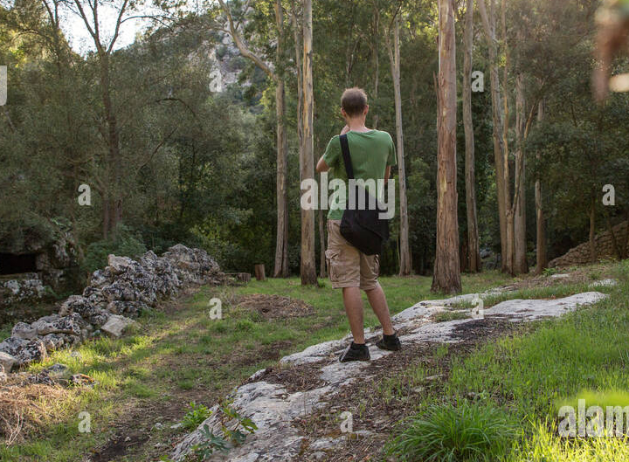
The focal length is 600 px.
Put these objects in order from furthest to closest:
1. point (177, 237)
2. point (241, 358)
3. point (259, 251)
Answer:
1. point (259, 251)
2. point (177, 237)
3. point (241, 358)

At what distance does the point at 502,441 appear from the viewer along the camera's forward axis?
3.02 m

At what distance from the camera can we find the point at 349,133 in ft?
17.0

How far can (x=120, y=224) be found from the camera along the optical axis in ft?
73.2

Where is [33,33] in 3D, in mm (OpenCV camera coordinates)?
(-11282, -7968, 24907)

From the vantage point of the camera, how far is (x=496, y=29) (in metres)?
25.3

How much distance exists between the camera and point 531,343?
5.02m

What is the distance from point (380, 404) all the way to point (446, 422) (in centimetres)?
115

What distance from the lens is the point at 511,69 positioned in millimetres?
19598

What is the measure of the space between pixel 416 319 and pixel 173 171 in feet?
71.4

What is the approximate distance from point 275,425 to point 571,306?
433 cm

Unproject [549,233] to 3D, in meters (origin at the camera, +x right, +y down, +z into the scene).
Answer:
(11.23, 0.13, 27.82)

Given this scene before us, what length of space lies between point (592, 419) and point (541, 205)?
17.8 meters

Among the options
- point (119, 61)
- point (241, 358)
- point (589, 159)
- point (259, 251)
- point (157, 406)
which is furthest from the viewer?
point (259, 251)

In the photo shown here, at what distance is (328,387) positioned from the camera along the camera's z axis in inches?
199

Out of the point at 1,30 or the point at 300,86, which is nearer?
the point at 300,86

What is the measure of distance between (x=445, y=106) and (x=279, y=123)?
13.3 meters

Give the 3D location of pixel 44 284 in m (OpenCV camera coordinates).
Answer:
(-10.56, 2.10, 24.09)

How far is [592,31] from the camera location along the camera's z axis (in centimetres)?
1698

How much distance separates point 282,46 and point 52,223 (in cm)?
1164

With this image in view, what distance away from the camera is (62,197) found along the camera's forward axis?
76.4 feet

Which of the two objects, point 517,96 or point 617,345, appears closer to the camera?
point 617,345

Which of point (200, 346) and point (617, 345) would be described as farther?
point (200, 346)
